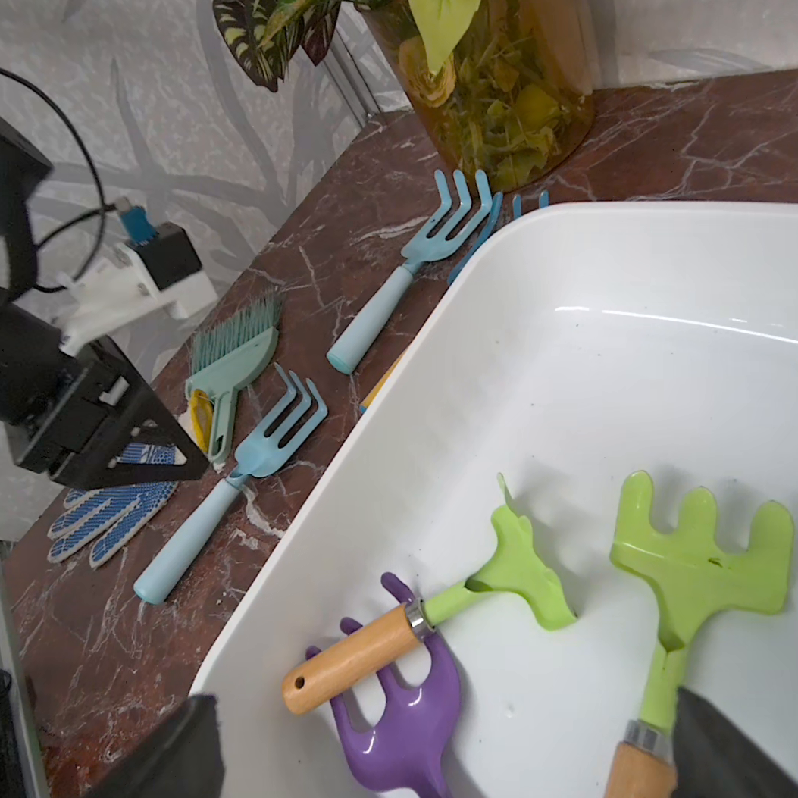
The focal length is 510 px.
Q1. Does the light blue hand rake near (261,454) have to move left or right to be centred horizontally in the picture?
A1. right

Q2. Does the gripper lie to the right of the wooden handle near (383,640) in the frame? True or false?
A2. true

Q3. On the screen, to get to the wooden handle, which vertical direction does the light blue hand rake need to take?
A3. down

